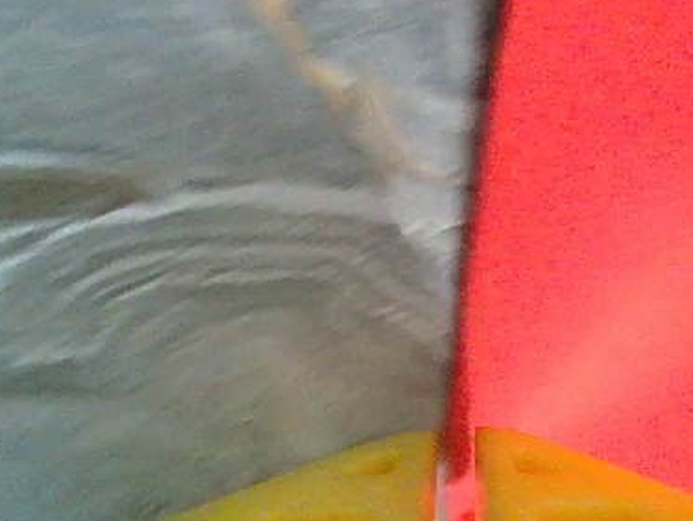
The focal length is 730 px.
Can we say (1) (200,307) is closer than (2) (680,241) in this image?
Yes

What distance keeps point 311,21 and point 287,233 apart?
2.0 centimetres

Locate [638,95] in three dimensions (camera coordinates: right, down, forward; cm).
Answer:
(3.3, -1.9, 7.8)

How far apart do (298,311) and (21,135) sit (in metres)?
0.030

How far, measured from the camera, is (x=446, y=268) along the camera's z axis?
7.9 centimetres

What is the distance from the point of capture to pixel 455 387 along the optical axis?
3.55 inches

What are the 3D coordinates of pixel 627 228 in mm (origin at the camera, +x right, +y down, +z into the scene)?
(36, -4, 89)

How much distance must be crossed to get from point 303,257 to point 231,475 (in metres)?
0.026

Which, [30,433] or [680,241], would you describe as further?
[680,241]

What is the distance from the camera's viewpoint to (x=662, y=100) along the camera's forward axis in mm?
80

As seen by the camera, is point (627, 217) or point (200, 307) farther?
point (627, 217)

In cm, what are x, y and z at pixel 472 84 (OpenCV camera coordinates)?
(1.2, -1.7, 6.8)

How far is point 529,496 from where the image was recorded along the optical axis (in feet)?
0.233

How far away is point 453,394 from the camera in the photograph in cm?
9.1

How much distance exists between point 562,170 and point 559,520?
0.036 m

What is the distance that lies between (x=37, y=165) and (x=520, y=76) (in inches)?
1.71

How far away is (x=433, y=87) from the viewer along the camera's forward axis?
0.218 feet

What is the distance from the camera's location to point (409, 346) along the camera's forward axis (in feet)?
0.272

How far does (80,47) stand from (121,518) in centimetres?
4.7

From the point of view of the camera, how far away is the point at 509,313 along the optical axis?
0.284 feet

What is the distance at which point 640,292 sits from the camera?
0.097 meters
